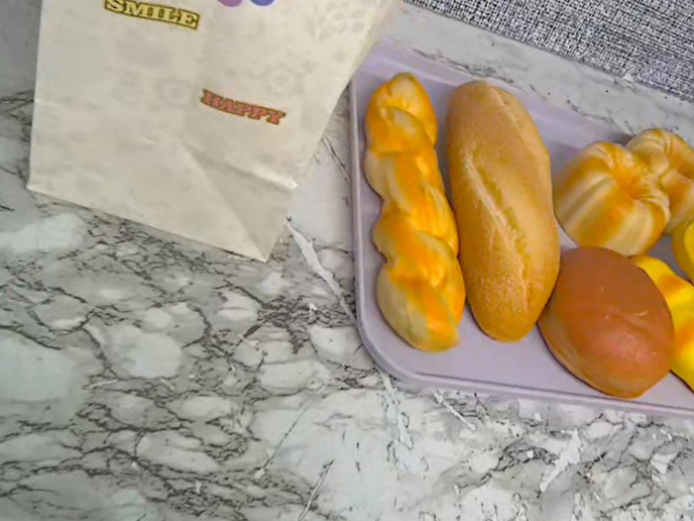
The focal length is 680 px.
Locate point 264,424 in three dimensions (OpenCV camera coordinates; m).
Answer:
(-0.032, 0.068, 0.326)

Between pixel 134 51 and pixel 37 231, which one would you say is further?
pixel 37 231

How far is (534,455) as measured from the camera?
1.198ft

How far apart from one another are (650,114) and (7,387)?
0.60 meters

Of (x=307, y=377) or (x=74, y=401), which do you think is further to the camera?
(x=307, y=377)

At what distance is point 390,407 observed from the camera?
35.2 centimetres

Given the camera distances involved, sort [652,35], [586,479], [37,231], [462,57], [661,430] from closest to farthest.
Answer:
[37,231]
[586,479]
[661,430]
[462,57]
[652,35]

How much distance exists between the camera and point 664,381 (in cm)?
43.1

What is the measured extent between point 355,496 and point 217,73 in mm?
182

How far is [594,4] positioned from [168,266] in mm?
521

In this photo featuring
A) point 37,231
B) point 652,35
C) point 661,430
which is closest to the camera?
point 37,231

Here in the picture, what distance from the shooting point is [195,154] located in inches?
12.92

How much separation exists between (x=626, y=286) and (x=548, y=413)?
91 millimetres

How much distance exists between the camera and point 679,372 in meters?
0.42

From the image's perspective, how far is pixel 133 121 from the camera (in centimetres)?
31.6

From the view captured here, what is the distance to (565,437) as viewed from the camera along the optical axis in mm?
379

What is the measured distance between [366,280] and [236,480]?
122mm

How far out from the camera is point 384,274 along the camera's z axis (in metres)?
0.38

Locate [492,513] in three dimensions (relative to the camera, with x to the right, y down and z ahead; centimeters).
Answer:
(7.4, 11.7, 33.6)

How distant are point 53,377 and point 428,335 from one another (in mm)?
165

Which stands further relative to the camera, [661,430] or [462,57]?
[462,57]

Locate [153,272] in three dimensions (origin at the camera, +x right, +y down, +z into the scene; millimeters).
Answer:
(-85, 4, 352)

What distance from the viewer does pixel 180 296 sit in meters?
0.35
